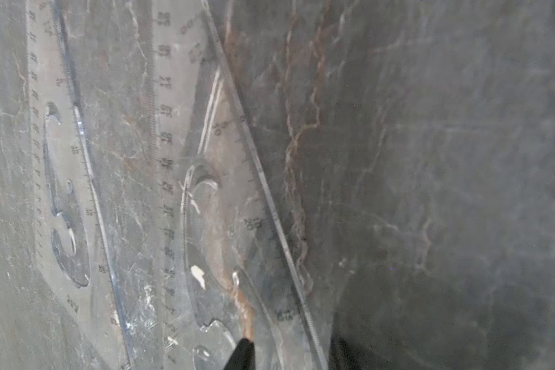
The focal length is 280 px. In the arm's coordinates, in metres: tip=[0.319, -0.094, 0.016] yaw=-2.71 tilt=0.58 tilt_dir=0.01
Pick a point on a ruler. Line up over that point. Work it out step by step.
Ruler: at (230, 279)
Spot straight below the gripper: (308, 336)
Gap right in the image ~ -0.036 m
Gap up in the image ~ 0.011 m
Image right, in the arm's axes = (cos(yaw), sin(yaw)) = (cos(-2.71), sin(-2.71)) = (-0.908, -0.418)
Image up, in the arm's axes = (-sin(yaw), cos(yaw)) = (0.418, -0.908)
Move = gap right * image right + gap up * image up = -0.036 * (-0.908, -0.418) + 0.011 * (0.418, -0.908) = (0.037, 0.005) m
New position = tip + move = (0.319, -0.094) + (0.037, 0.005) = (0.356, -0.089) m
Length of the move = sqrt(0.037**2 + 0.005**2) = 0.037 m
Lined up before the move (within 0.02 m)? 0.037 >= 0.02, so no
